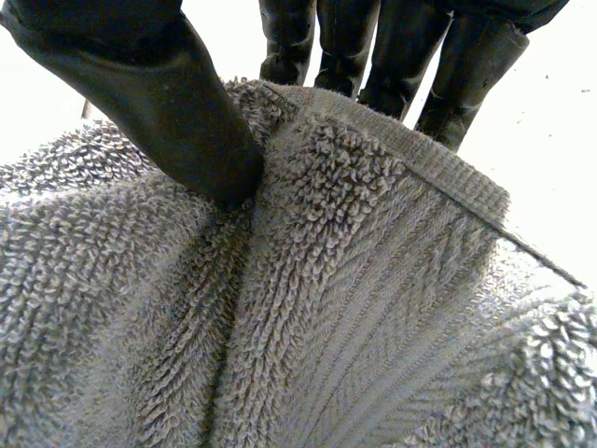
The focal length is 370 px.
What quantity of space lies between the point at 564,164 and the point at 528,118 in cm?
9.4

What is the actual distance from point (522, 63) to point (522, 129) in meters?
0.104

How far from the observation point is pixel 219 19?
30.18 inches

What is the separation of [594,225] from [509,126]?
8.11 inches

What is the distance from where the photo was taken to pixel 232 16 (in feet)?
2.477

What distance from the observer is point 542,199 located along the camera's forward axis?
1.976 feet

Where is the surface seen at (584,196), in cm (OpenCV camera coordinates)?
(46.2, -3.9, 58.1)

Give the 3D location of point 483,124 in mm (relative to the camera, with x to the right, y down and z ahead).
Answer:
(319, -163, 619)

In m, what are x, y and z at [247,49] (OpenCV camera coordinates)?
(-0.098, -0.352, 0.753)

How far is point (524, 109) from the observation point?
23.42 inches

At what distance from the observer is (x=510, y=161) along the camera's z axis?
61.2 centimetres

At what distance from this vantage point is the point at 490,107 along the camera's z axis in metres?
0.612

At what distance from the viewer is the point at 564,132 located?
22.82 inches

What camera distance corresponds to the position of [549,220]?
59.9cm

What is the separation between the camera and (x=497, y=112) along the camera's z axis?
610mm

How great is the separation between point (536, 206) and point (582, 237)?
8.3cm
